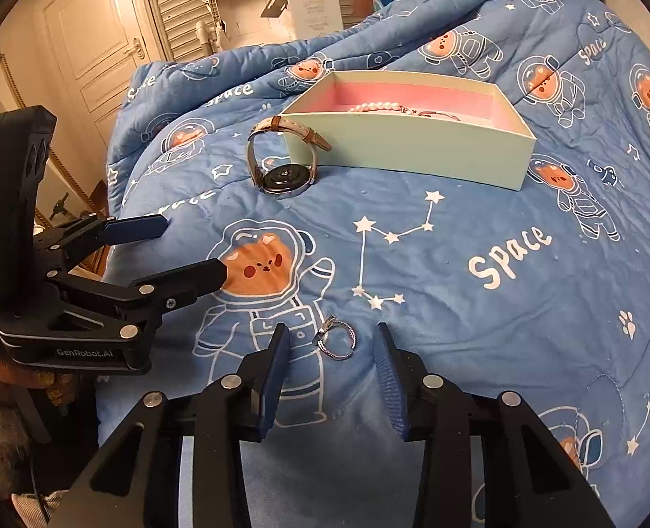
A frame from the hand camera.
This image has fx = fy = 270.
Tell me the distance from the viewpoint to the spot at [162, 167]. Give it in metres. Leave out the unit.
0.250
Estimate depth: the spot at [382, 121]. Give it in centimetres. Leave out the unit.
17.0
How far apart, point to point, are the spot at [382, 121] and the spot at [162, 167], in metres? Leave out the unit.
0.238
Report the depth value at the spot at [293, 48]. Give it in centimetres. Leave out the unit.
31.6
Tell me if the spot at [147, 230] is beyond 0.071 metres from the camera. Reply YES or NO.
YES
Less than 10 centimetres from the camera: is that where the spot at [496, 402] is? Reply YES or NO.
YES
